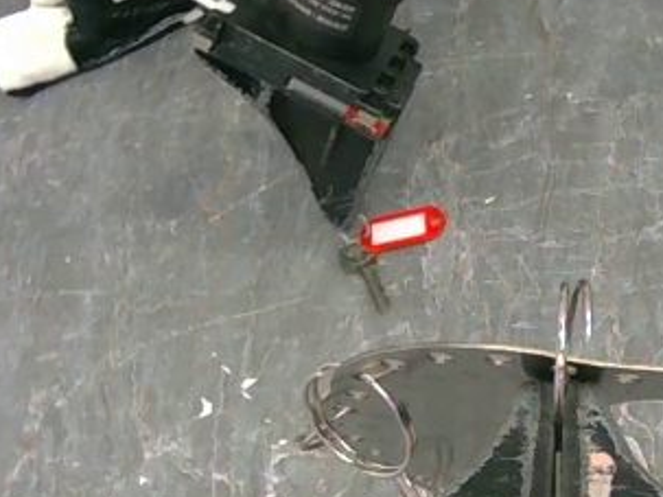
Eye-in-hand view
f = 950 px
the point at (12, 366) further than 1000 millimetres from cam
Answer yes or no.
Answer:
No
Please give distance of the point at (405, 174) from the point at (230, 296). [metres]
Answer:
0.118 metres
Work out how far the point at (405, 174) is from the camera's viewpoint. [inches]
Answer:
21.5 inches
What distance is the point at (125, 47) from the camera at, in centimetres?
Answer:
70.2 centimetres
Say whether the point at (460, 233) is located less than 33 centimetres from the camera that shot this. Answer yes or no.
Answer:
No
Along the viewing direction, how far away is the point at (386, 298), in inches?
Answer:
19.8 inches
